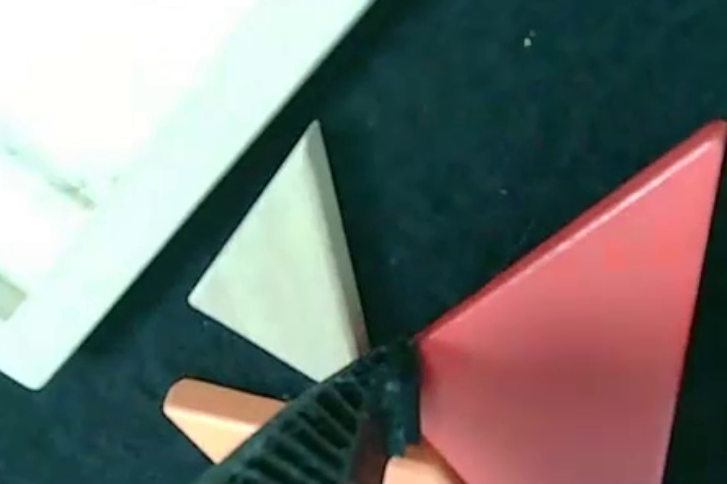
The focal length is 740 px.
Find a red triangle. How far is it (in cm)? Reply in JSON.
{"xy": [603, 319], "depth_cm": 10.9}
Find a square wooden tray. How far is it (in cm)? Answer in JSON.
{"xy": [180, 188], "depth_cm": 10.6}
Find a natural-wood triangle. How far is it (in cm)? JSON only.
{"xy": [285, 270], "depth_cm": 11.5}
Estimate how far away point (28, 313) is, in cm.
12.1
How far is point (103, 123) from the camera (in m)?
0.103
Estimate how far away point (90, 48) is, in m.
0.097
